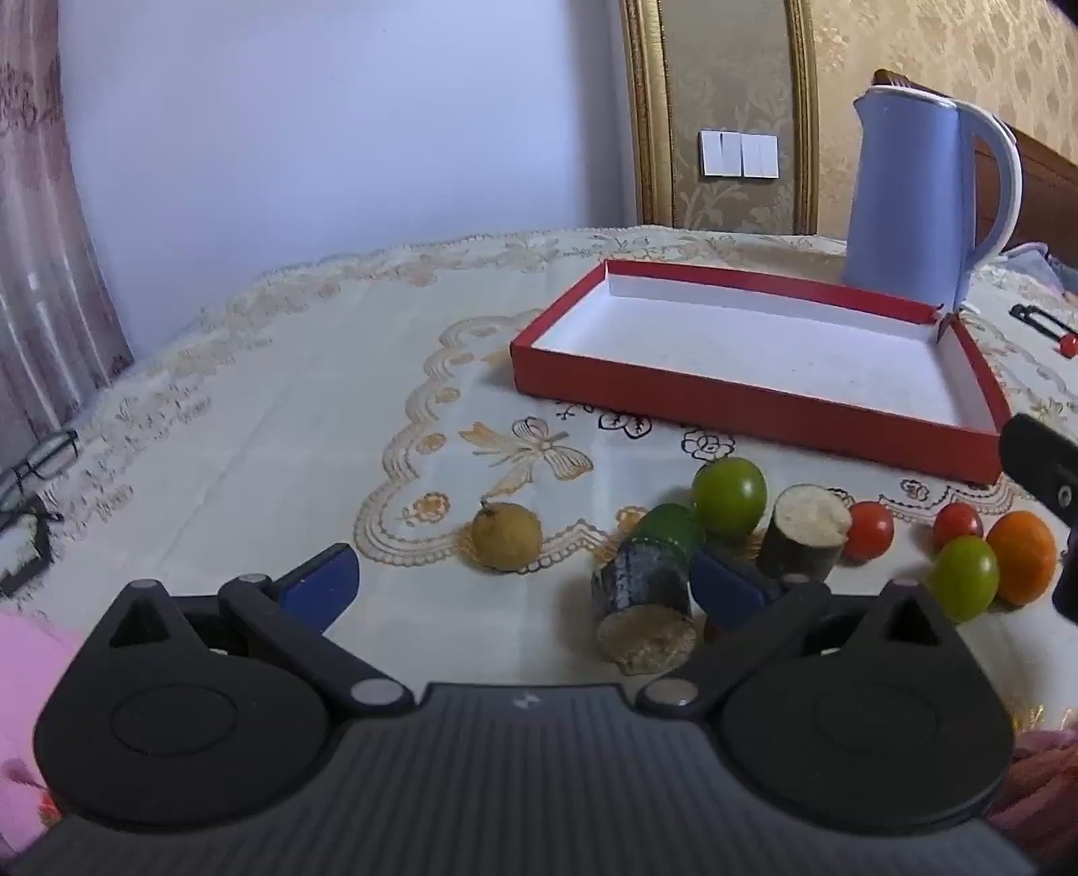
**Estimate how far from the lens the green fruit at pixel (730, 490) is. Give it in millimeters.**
192 millimeters.

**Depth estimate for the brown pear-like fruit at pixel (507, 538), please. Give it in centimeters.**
19.4 centimeters.

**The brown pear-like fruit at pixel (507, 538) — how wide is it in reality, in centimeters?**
2.9 centimeters.

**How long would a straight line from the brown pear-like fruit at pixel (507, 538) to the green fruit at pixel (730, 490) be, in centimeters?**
9.2 centimeters.

